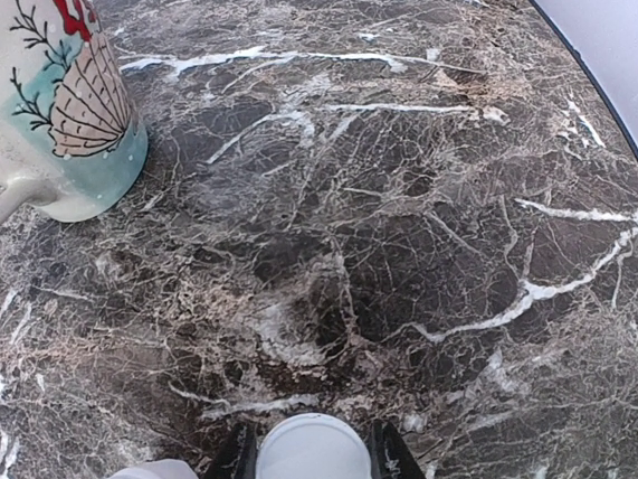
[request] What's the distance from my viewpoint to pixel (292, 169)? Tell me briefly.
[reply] Its depth is about 18cm.
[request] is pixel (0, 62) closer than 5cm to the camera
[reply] no
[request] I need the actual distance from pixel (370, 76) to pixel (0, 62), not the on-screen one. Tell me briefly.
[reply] Around 18cm, point to point.
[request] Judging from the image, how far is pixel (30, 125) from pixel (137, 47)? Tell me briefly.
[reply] Close to 15cm.
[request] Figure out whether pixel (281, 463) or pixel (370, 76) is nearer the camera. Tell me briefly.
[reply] Should be pixel (281, 463).
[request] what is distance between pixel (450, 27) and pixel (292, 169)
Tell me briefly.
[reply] Somewhere around 16cm.
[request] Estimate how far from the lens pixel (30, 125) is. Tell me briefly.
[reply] The camera is 10cm from pixel (30, 125).
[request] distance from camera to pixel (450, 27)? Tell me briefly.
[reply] The camera is 23cm from pixel (450, 27).
